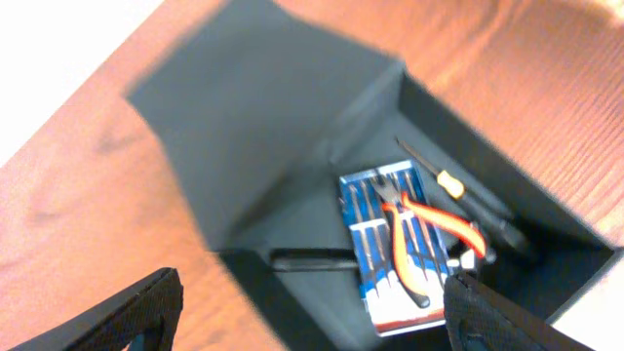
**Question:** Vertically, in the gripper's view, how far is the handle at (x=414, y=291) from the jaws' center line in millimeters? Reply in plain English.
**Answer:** Around 118 mm down, I think.

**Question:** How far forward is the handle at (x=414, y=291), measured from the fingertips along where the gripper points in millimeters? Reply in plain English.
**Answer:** About 112 mm, forward only.

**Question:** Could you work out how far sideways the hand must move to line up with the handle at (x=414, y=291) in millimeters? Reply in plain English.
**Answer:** 79 mm to the right or so.

